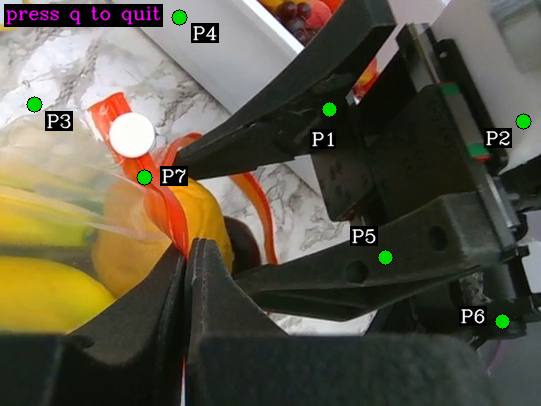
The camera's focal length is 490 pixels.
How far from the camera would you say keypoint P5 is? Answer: 16.6 centimetres
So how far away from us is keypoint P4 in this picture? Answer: 47.5 centimetres
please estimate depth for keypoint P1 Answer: 21.0 centimetres
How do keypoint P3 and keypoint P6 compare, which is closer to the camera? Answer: Keypoint P3
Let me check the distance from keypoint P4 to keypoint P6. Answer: 43.3 centimetres
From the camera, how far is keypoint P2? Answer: 15.0 centimetres
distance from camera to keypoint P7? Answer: 16.5 centimetres
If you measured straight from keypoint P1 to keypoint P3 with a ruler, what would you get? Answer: 32.1 centimetres
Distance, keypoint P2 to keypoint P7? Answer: 11.9 centimetres
